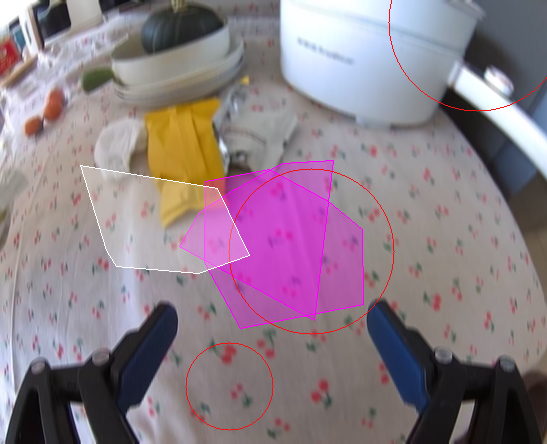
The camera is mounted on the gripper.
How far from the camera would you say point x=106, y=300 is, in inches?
Approximately 6.1 in

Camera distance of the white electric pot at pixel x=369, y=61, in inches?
Approximately 6.9 in

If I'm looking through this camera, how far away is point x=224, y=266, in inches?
Approximately 6.5 in

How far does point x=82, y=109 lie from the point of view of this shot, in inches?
Approximately 10.7 in

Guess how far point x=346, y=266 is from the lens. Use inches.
Approximately 6.6 in

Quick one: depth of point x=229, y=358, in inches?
Approximately 5.4 in

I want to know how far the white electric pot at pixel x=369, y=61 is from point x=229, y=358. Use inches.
Approximately 10.1 in

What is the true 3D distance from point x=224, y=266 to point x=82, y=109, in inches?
Approximately 14.0 in

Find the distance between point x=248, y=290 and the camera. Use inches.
Approximately 6.2 in

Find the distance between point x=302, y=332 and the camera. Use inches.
Approximately 5.7 in

